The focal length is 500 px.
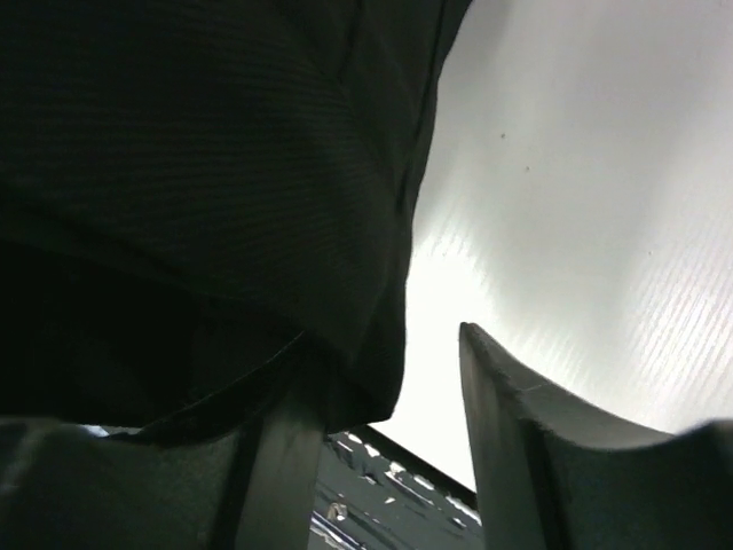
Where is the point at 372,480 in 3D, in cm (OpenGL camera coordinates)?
(0.4, -11.7, -28.2)

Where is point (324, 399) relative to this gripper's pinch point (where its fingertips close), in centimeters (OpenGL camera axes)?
(-1.9, -1.7, 1.3)

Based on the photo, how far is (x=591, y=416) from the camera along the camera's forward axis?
7.7cm

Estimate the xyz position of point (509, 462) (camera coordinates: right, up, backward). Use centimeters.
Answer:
(2.5, -3.2, -8.3)

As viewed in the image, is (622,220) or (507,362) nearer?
(507,362)

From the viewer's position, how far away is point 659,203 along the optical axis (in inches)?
8.09

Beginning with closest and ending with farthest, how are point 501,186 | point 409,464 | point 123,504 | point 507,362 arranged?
point 123,504 → point 507,362 → point 501,186 → point 409,464

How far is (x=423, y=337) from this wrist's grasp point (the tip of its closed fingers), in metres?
0.12

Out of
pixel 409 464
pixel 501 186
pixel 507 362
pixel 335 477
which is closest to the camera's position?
pixel 507 362

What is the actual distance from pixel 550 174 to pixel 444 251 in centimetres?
6.3

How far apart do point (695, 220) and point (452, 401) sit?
14.1cm

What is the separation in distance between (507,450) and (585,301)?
0.16m

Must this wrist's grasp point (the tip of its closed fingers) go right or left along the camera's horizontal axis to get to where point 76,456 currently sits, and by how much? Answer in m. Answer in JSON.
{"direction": "left", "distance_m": 0.031}

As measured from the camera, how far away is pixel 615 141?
213 millimetres

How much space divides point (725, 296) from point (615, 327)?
0.04 m

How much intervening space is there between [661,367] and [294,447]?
0.18 metres

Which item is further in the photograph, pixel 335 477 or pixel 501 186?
pixel 335 477

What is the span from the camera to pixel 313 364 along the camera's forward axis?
12.0cm

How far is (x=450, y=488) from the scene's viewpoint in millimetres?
260

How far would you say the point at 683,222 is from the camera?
202 millimetres

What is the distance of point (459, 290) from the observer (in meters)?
0.25

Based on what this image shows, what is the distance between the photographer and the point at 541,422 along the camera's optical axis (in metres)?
0.07

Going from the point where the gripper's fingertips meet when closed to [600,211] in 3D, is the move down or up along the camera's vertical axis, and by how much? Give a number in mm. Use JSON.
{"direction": "up", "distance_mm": 46}

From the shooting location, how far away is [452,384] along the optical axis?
0.26 m

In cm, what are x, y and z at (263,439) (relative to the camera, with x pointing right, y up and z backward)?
(-1.6, -2.6, -7.9)

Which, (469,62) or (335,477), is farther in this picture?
(335,477)

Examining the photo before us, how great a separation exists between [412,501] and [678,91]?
23.9 centimetres
